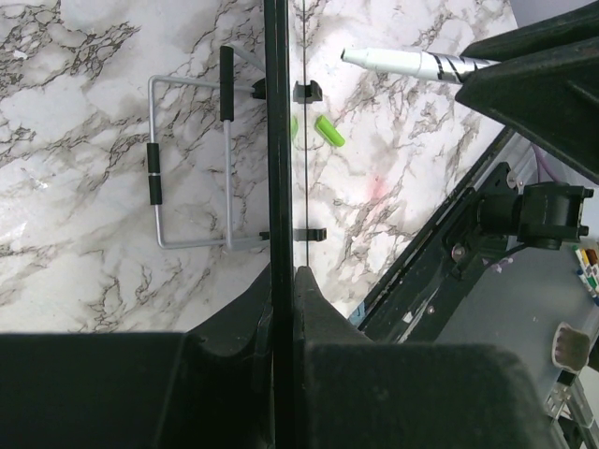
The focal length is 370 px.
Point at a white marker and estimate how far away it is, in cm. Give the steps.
Pixel: (416, 63)
Endpoints: (342, 51), (472, 72)
Size in the image = sqrt((472 - 342)**2 + (72 - 51)**2) = 132 px
Physical size ~ 5.0 cm
Distance from the camera = focal length * physical size / size in the image = 370 * 5.0 / 132 = 14.0 cm
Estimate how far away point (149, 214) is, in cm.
32.6
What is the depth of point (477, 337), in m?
0.60
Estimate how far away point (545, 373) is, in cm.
73.8
